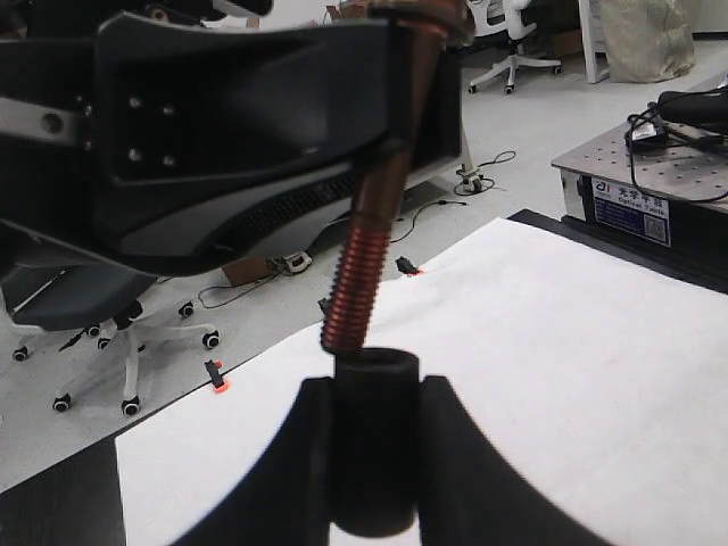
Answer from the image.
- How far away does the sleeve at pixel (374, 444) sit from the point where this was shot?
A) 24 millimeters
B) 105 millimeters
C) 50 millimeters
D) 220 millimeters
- B
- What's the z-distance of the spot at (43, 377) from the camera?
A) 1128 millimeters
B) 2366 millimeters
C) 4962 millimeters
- B
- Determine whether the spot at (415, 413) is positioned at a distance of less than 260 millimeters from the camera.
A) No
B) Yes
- B
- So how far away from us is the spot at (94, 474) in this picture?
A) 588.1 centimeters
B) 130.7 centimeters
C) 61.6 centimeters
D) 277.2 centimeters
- C
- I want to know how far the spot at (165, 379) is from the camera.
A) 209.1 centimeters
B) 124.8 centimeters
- A
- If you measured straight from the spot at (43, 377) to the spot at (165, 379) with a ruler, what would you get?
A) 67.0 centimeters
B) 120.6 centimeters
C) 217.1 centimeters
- A
